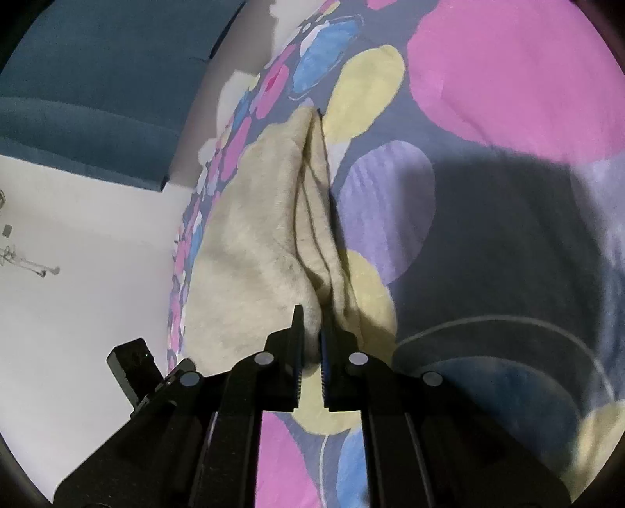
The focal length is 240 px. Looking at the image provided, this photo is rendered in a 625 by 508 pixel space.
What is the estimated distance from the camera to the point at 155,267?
117.5 centimetres

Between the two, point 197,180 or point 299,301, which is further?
point 197,180

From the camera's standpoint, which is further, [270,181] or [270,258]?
[270,181]

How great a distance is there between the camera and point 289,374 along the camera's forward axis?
0.238ft

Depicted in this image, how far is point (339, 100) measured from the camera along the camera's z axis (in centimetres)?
18.7

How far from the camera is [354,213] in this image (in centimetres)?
14.0

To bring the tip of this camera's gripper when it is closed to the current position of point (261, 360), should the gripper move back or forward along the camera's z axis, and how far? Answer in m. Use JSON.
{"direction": "back", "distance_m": 0.055}

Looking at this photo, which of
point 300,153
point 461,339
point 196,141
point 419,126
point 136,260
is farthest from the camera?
point 136,260

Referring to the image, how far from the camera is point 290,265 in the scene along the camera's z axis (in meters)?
0.123

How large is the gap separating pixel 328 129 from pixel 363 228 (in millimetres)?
113

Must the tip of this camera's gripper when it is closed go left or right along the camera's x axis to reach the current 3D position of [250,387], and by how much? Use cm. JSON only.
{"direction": "left", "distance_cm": 1.9}

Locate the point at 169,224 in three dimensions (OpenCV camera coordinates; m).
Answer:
(-0.771, -0.157, 1.135)

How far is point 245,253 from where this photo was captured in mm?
165

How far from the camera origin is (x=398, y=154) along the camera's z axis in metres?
0.119

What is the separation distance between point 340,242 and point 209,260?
129 millimetres

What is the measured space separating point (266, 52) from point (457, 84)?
2.263 ft

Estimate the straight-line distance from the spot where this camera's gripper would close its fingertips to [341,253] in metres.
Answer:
0.042

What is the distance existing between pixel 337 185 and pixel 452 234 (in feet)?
0.310

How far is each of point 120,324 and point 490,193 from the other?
1.476 meters

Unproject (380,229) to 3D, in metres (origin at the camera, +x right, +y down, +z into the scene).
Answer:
(0.035, -0.013, 0.120)

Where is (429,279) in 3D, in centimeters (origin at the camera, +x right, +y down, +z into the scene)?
(4.8, 1.0, 9.0)

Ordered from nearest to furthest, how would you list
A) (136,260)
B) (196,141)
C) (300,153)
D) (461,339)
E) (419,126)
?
(461,339) → (419,126) → (300,153) → (196,141) → (136,260)

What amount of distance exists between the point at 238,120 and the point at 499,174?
2.158 ft

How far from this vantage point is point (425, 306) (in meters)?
0.088

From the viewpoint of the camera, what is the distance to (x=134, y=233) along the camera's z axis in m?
1.131

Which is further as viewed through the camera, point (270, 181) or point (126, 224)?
point (126, 224)

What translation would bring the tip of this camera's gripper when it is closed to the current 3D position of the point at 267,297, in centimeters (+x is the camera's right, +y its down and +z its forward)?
(-2.6, -1.2, 0.3)
